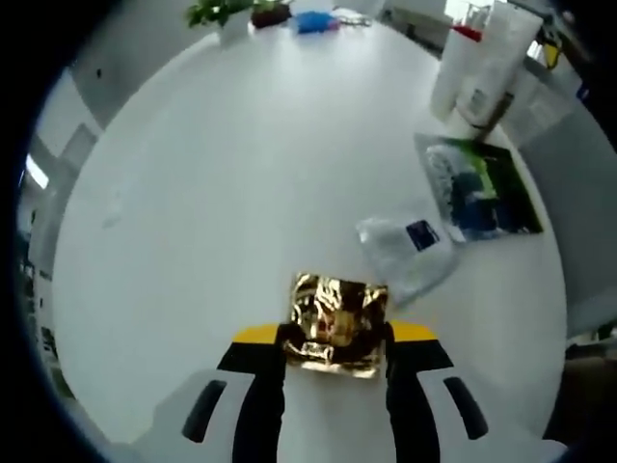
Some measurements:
Q: Which of these two is further from the camera: the spot at <414, 330>, the white table near <222, 183>?
A: the white table near <222, 183>
Q: distance camera the spot at <466, 279>
Round it.
A: 13 centimeters
Q: Which of the two, the crinkled gold foil sachet near <335, 324> or the dark blue label near <422, 234>, is further from the camera?
A: the dark blue label
Q: How far from the camera would you say the spot at <456, 107> is? Round it.
A: 16 centimeters
